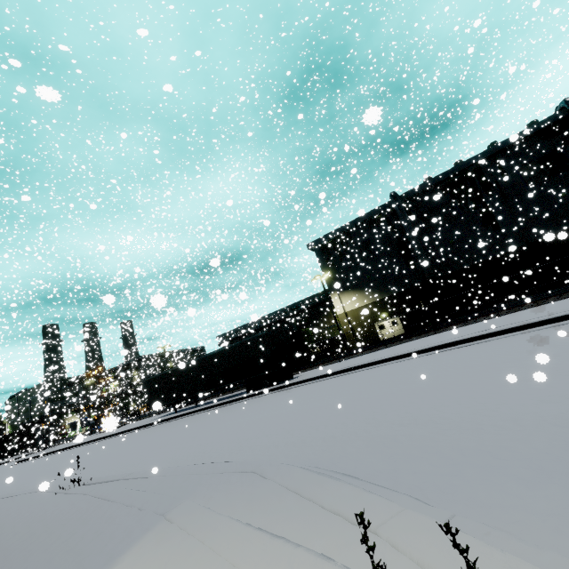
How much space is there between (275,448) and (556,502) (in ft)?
14.9

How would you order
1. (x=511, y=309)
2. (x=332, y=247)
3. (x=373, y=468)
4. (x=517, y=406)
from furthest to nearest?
1. (x=332, y=247)
2. (x=511, y=309)
3. (x=517, y=406)
4. (x=373, y=468)

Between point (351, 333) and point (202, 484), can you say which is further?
point (351, 333)

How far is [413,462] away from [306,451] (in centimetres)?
209

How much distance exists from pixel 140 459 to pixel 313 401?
608 cm

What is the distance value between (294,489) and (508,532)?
5.83 feet

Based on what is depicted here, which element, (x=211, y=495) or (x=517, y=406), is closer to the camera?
(x=211, y=495)

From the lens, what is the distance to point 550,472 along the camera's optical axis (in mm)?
2402

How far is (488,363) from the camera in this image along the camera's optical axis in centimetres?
700

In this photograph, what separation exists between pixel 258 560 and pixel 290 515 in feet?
1.82

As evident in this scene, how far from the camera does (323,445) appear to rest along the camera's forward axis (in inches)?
192

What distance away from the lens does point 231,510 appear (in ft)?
9.70

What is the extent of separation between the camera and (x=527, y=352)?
680 cm

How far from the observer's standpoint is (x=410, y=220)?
108 feet

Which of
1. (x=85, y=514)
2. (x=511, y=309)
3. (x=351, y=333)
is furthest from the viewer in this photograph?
(x=351, y=333)

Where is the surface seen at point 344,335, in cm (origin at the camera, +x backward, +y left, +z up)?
(-3719, -784, -668)

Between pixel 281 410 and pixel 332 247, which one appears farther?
pixel 332 247

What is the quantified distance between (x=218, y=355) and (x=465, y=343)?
54.4ft

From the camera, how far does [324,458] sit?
168 inches

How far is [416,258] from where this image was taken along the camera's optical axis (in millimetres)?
33844

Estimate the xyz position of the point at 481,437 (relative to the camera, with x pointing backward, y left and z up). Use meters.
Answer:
(-3.38, -2.34, -1.82)

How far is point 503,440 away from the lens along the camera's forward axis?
3160 mm

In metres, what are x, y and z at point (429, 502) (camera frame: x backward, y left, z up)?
(-2.49, -1.27, -1.91)
